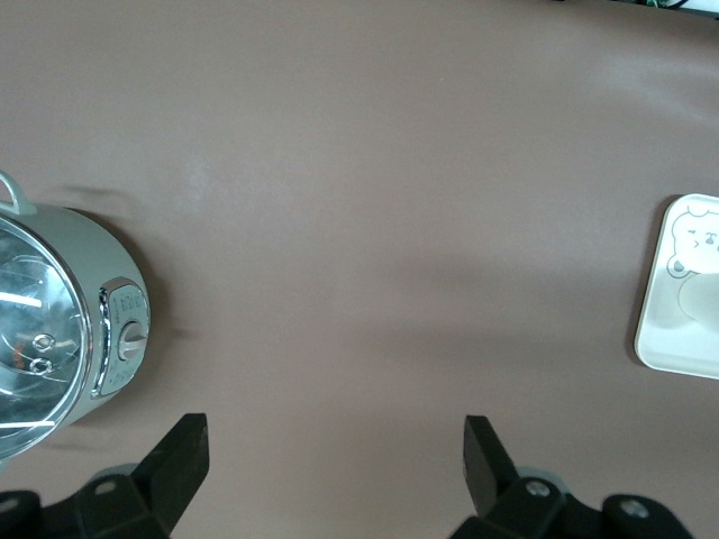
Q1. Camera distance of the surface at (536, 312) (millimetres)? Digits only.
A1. 541

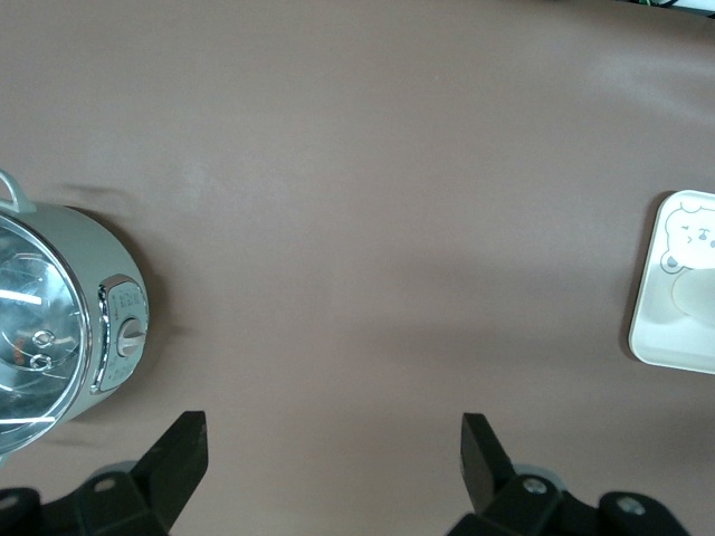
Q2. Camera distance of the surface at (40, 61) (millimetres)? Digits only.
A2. 499

